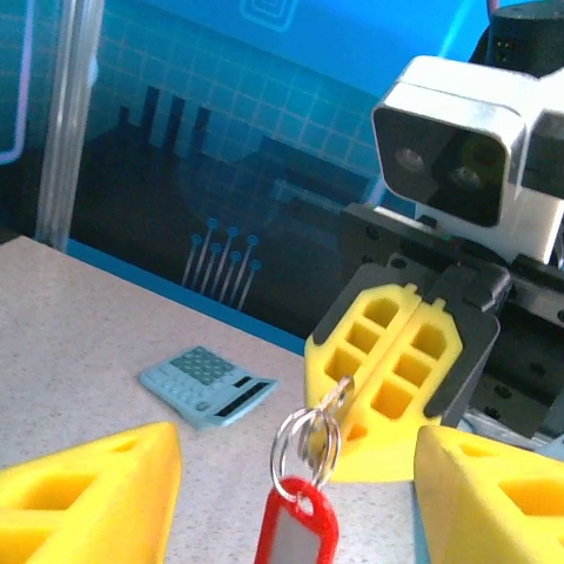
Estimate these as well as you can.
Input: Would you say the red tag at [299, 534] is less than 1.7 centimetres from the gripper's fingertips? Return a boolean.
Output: False
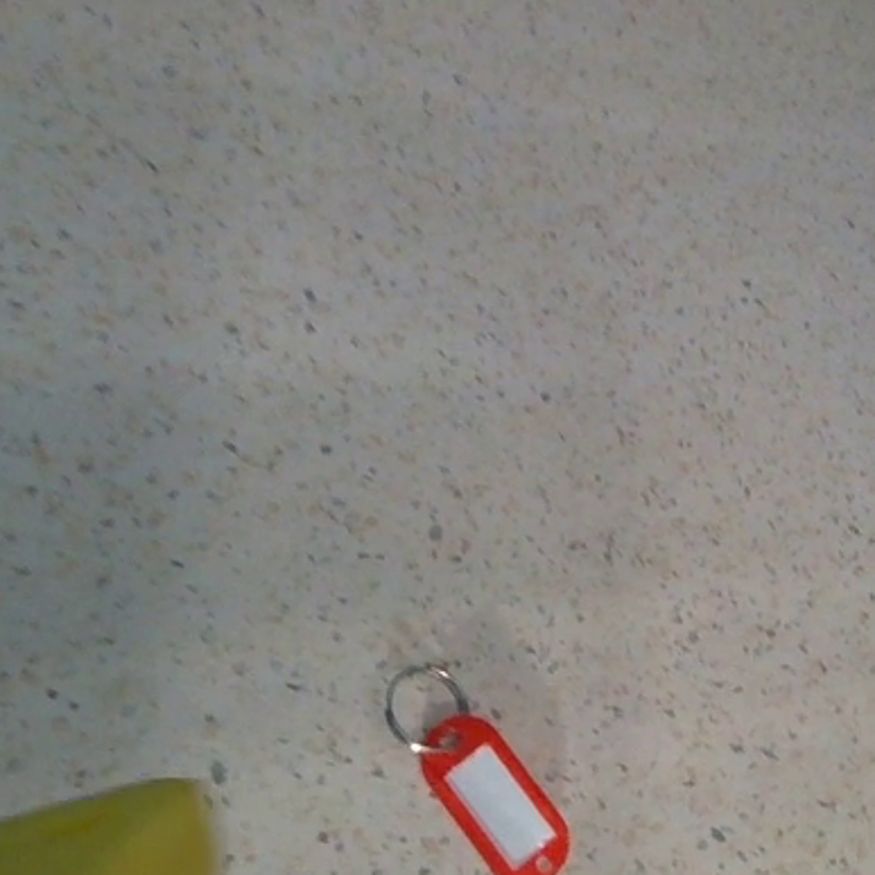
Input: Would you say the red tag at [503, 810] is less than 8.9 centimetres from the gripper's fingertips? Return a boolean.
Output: False
